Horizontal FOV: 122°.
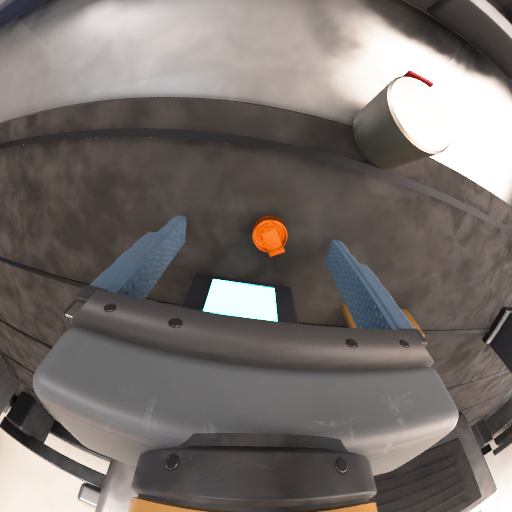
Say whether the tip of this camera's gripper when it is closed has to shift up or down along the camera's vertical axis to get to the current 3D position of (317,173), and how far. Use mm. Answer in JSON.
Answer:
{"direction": "up", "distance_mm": 57}

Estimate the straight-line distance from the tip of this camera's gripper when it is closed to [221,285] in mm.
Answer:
55

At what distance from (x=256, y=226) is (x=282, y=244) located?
28mm

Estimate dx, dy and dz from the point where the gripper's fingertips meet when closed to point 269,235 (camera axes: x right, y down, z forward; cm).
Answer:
(0.9, -0.4, -0.4)

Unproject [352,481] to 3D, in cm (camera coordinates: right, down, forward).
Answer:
(1.8, 4.3, 2.9)

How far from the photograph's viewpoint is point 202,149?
186 mm

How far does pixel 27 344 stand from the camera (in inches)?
12.96

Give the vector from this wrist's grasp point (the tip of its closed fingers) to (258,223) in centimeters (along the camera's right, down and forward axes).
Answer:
(0.0, -1.4, -0.8)

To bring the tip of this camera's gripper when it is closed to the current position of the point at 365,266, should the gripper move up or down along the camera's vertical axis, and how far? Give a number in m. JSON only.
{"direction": "down", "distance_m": 0.021}

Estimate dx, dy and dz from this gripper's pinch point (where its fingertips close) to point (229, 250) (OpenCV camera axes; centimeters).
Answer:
(-2.7, 0.8, 1.8)

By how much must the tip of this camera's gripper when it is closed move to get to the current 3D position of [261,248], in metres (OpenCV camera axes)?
(0.003, 0.007, 0.001)

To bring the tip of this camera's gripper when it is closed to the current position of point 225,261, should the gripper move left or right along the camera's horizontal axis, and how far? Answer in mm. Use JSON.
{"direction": "left", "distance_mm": 32}

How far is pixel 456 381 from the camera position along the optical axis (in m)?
0.358

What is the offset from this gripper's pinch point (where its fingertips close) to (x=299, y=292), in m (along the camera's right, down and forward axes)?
(0.043, 0.052, 0.038)

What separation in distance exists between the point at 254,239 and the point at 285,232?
0.027m

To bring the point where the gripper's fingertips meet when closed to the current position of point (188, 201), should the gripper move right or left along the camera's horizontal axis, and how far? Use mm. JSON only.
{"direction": "left", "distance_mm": 63}

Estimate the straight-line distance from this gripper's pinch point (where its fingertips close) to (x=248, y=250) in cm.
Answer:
2.2

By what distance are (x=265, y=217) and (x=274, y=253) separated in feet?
0.107

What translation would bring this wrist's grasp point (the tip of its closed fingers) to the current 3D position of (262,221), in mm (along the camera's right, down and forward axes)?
(3, -15, -10)

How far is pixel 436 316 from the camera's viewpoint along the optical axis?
26.5 cm
